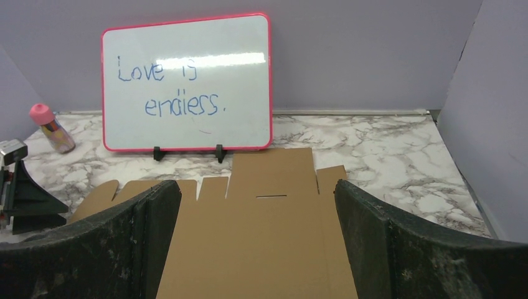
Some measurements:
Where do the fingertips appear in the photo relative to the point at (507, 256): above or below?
above
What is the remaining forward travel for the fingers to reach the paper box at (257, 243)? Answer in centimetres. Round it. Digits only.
9
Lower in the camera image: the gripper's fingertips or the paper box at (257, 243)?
the paper box at (257, 243)
